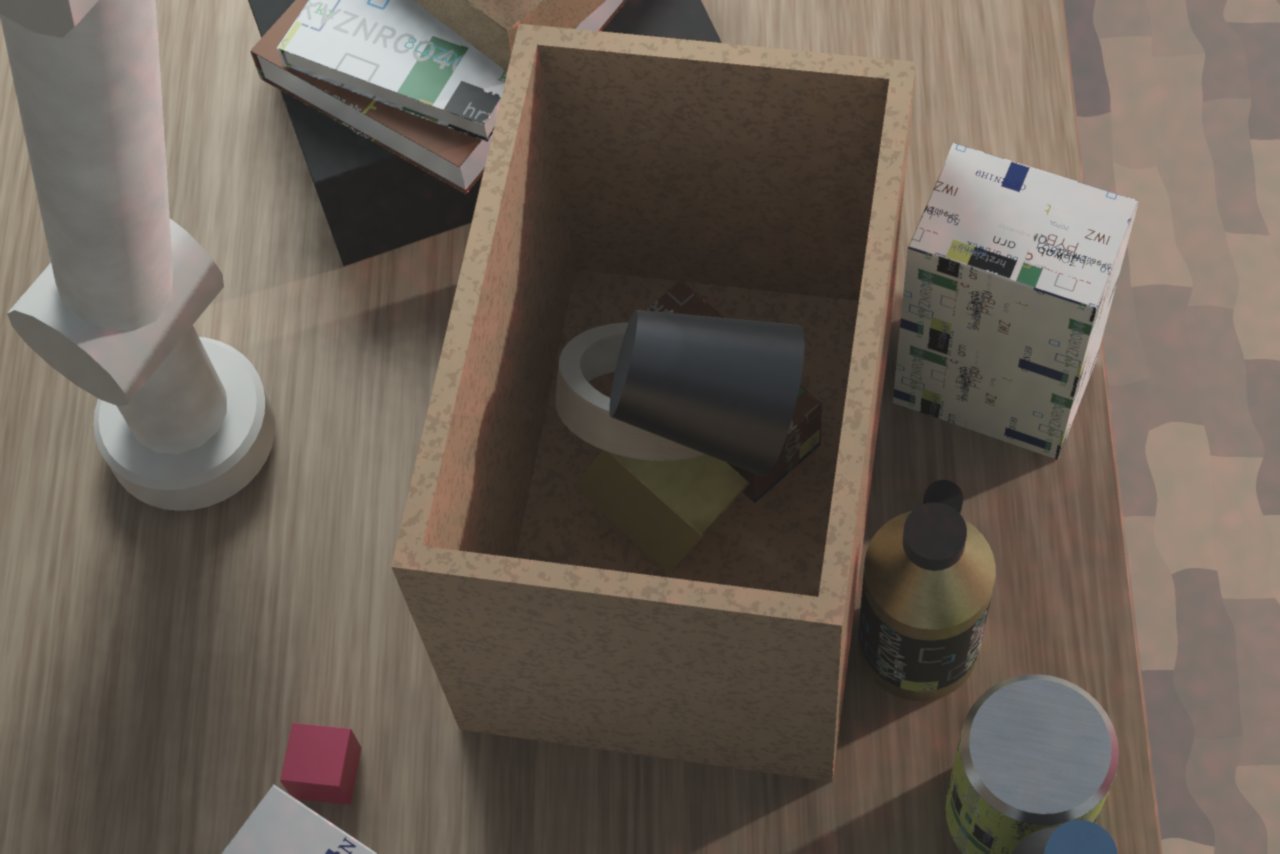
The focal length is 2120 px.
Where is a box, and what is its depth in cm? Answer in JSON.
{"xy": [1008, 298], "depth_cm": 106.1}
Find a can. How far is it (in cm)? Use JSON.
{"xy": [1028, 763], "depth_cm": 99.4}
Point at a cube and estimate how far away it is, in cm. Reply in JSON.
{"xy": [321, 763], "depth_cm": 109.8}
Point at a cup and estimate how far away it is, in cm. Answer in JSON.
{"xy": [710, 384], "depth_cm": 101.7}
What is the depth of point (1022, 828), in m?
0.99
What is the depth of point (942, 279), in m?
1.07
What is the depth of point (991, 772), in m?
0.99
